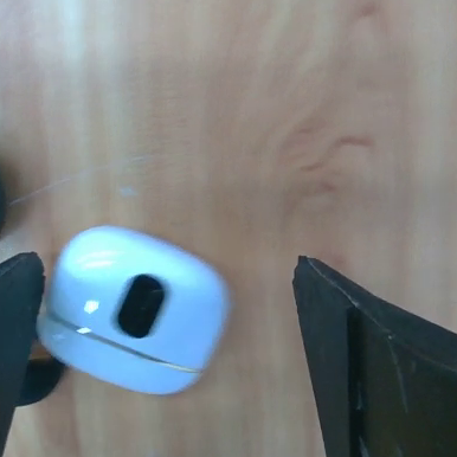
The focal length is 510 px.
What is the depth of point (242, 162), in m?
0.16
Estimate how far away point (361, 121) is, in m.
0.16
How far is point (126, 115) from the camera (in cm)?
15.8
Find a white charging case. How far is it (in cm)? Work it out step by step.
Pixel: (132, 319)
Edges: (52, 280), (216, 341)
Size in pixels = √((216 − 52)² + (341 − 280)²) = 175 px
Real size ≈ 5.2 cm
Depth = focal length × real size ÷ size in pixels = 510 × 5.2 ÷ 175 = 15.2 cm
